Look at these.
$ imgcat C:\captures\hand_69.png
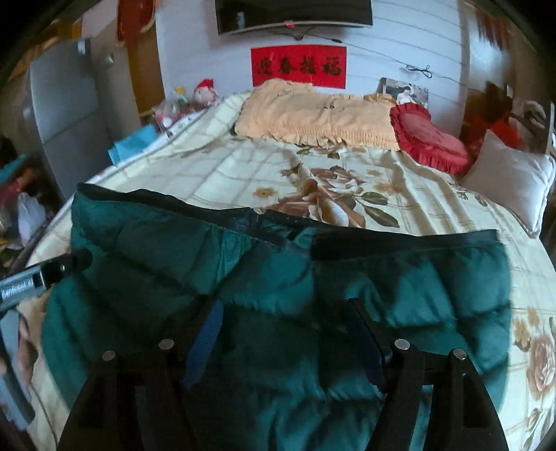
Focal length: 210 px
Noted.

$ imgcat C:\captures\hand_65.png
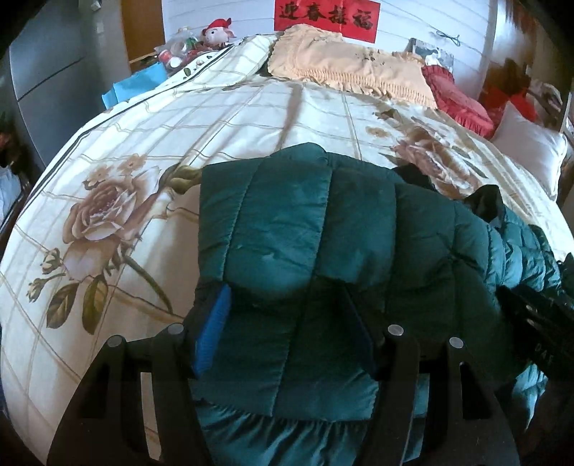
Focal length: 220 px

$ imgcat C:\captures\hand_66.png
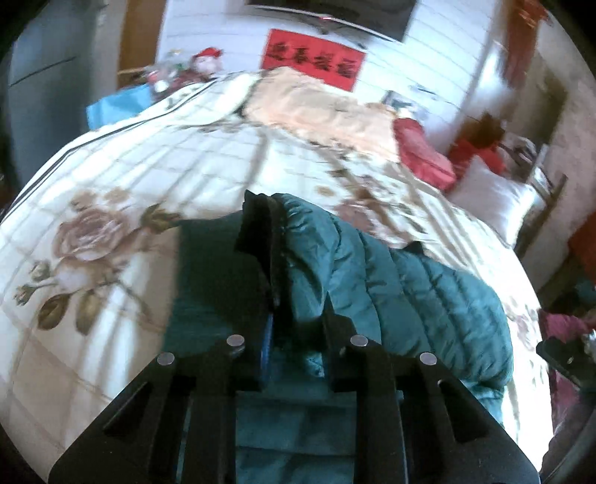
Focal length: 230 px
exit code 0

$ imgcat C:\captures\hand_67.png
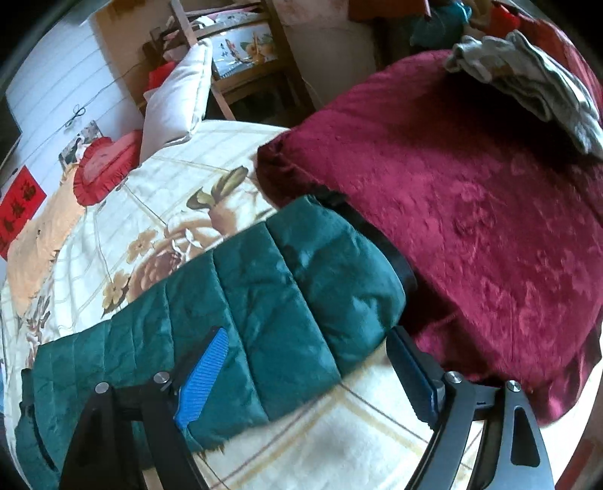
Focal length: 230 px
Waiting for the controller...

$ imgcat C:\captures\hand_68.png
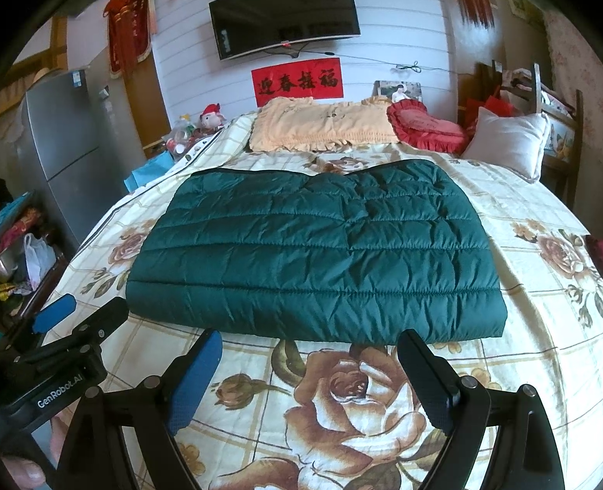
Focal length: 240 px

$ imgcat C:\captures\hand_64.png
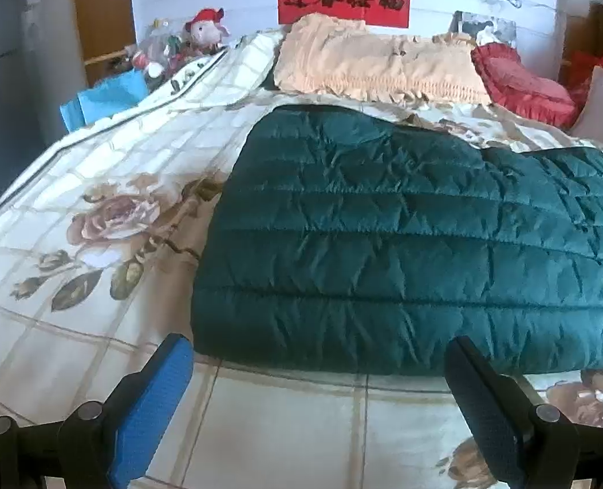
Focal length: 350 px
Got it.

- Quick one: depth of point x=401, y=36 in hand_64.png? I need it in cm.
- 107.1 centimeters
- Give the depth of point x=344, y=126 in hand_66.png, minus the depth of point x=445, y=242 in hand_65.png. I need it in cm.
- 68.8 centimeters
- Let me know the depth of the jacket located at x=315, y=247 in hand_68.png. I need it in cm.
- 21.7 centimeters
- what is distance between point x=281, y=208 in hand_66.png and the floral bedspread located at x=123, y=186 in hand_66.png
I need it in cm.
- 36.0 centimeters
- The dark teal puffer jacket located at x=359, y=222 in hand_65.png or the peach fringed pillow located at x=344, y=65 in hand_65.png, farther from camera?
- the peach fringed pillow
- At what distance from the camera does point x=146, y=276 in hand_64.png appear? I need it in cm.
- 32.0 centimeters
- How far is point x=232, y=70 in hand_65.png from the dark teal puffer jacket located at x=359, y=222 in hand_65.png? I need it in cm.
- 77.0 centimeters
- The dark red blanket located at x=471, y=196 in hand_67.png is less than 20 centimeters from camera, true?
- yes
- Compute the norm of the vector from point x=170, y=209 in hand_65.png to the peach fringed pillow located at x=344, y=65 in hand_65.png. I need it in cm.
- 78.5 centimeters
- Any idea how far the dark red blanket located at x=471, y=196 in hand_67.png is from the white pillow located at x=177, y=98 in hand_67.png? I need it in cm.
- 66.3 centimeters
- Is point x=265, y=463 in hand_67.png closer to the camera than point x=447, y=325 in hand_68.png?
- yes
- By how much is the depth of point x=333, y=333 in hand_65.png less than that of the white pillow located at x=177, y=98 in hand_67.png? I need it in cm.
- 32.1 centimeters
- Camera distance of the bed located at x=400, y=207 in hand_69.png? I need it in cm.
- 34.2 centimeters
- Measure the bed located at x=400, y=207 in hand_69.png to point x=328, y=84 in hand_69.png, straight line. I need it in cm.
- 87.4 centimeters
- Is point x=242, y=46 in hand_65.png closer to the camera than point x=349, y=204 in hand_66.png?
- no
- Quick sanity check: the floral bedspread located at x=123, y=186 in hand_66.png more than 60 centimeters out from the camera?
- no
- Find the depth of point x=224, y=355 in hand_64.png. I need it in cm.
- 22.7 centimeters
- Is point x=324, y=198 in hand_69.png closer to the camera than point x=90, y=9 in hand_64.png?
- yes
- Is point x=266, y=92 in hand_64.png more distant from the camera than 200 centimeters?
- no
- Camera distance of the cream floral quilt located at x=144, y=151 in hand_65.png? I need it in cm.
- 28.3 centimeters
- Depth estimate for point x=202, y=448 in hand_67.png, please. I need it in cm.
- 10.1 centimeters
